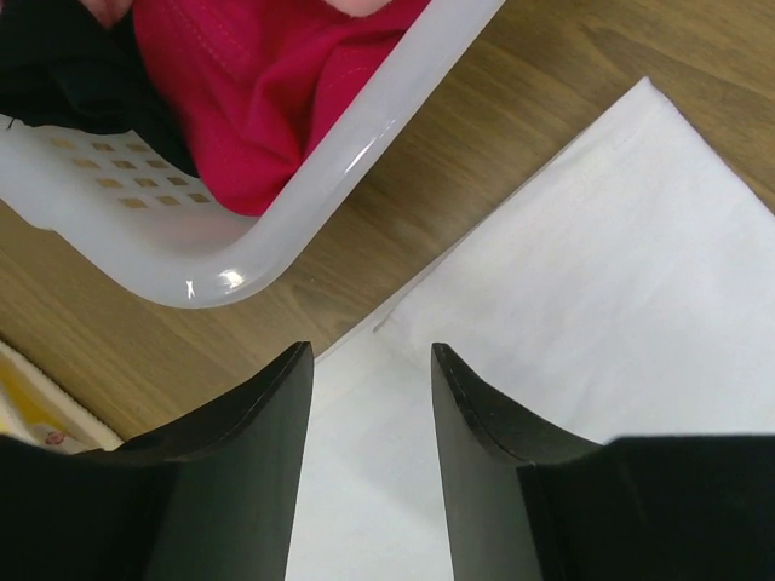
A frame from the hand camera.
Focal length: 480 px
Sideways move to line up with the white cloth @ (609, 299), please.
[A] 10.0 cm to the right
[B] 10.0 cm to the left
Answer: A
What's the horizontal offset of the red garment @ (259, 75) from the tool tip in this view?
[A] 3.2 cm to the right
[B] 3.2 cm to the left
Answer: B
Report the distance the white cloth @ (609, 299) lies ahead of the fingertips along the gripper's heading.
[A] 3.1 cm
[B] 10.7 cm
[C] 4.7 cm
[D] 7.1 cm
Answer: C
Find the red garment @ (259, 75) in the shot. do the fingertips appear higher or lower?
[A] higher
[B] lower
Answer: B
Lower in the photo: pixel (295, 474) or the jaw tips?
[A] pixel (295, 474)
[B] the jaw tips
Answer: A
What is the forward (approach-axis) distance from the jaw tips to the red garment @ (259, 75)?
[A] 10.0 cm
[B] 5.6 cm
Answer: B
